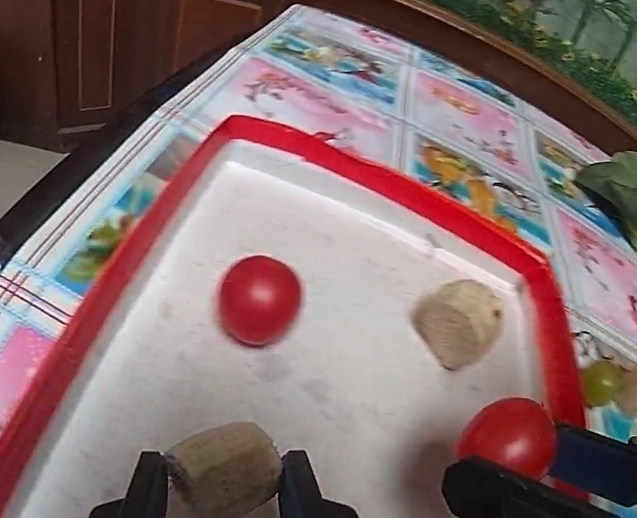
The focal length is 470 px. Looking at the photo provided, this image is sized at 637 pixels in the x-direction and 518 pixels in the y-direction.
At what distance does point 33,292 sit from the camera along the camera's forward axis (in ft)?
0.488

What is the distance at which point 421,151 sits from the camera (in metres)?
0.349

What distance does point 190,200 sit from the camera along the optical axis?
20.8 centimetres

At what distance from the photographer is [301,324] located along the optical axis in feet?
0.621

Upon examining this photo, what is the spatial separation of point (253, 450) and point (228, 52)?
32.5 cm

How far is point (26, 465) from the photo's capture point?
10.5 centimetres

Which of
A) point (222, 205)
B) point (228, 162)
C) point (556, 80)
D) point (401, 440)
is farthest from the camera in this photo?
point (556, 80)

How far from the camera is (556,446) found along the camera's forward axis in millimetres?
125

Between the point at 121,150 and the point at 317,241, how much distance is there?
109mm

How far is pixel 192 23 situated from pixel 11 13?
530 mm

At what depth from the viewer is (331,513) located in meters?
0.087

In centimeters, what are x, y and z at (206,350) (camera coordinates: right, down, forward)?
(-4.1, 3.3, 16.6)

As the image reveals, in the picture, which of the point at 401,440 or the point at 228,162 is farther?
the point at 228,162

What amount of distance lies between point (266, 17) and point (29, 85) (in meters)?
0.728

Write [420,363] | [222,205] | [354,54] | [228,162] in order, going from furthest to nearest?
[354,54] → [228,162] → [222,205] → [420,363]

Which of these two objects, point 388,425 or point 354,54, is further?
point 354,54

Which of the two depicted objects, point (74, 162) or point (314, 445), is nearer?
point (314, 445)

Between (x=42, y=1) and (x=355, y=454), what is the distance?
135.4 cm

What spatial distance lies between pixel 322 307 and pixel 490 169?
0.823ft

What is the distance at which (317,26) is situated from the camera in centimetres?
48.5

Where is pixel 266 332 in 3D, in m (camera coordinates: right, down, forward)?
(-0.018, 0.026, 0.163)

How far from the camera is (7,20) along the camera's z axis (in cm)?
100.7

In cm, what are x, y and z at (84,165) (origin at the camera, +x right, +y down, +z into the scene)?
(-11.0, -5.0, 20.4)
